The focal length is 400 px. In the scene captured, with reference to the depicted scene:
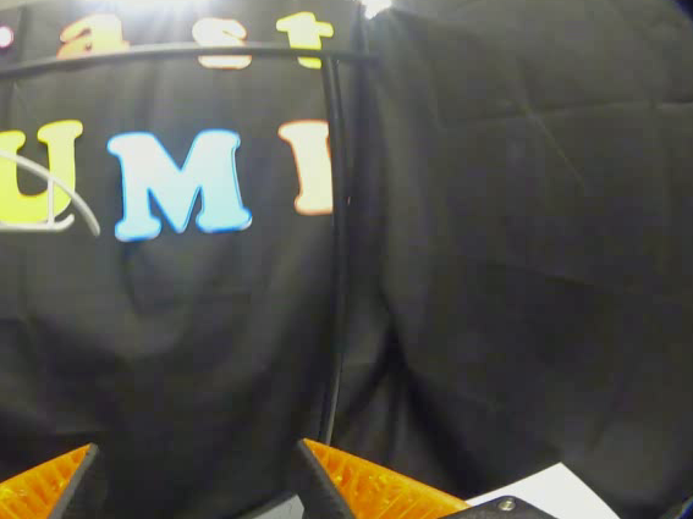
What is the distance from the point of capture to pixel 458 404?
0.906m

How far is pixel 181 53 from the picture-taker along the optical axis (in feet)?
1.045

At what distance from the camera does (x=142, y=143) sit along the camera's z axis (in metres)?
0.872

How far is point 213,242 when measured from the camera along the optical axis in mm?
952

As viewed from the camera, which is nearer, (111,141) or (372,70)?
(111,141)

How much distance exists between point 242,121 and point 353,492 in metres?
1.067

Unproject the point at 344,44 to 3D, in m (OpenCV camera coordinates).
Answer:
(0.065, -0.818, 1.166)

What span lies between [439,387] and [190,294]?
71.3 centimetres

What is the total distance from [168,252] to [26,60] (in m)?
0.813

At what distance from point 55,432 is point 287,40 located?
1512mm

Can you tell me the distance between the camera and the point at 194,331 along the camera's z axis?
0.919 metres

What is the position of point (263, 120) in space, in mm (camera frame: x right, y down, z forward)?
(-208, -446, 1026)

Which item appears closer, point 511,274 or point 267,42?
point 511,274

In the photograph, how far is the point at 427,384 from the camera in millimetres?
1021

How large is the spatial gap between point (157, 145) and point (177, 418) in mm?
836

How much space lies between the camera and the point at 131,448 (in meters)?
0.829

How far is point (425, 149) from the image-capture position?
3.512 ft

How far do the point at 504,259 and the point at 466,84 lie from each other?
1.604 ft

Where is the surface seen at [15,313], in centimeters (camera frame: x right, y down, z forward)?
(-80.8, 15.5, 70.6)

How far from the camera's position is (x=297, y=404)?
1.066 metres

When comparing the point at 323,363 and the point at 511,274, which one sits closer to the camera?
the point at 511,274
